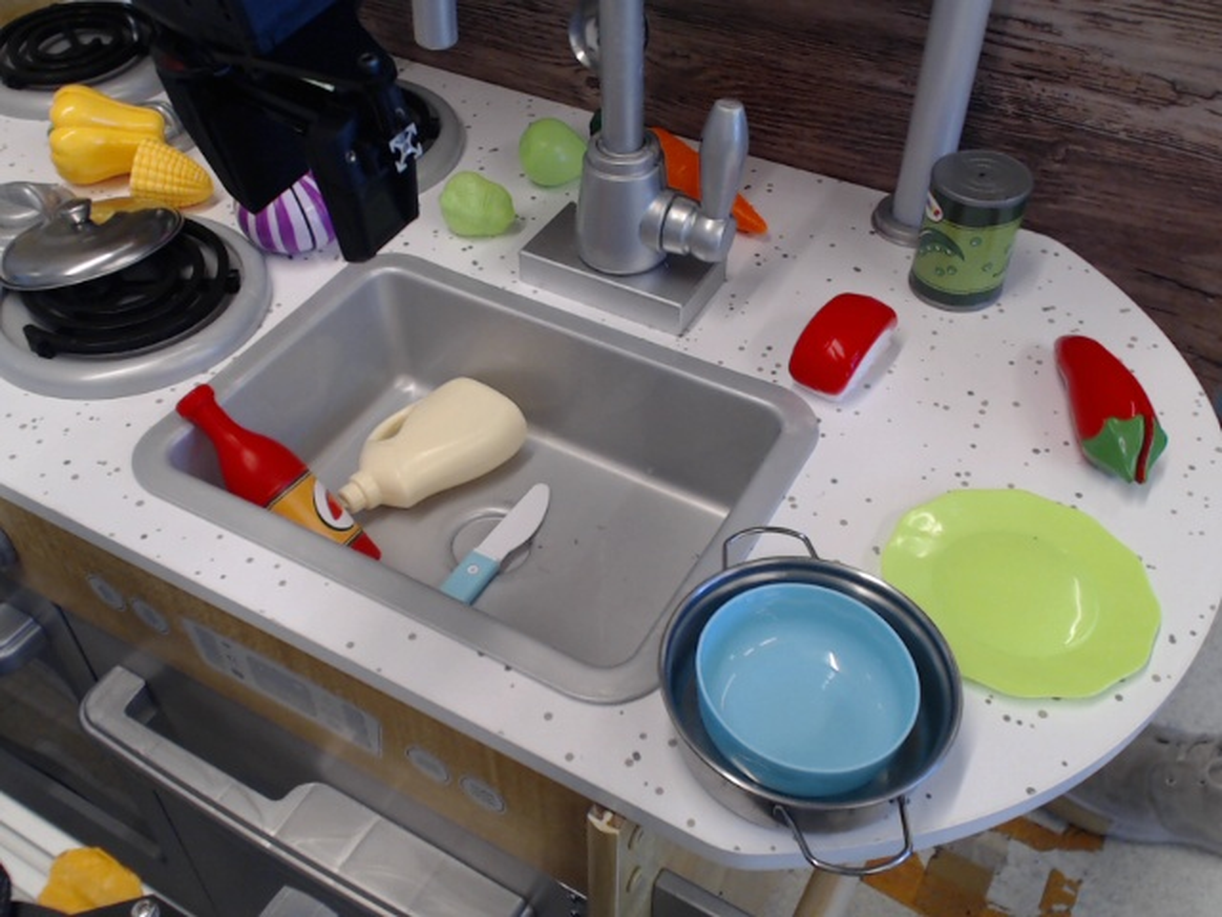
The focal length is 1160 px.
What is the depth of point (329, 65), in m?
0.303
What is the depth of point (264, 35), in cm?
30.7
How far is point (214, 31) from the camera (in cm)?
31.3
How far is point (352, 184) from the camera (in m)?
0.321
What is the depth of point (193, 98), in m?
0.343
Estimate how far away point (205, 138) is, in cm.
35.4
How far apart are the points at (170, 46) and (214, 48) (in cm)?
4.7
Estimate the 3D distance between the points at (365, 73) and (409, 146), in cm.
2.4
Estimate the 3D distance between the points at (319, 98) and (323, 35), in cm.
1.9
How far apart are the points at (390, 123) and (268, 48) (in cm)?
3.8
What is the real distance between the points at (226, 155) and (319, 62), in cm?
7.1
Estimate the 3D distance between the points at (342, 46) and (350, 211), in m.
0.044
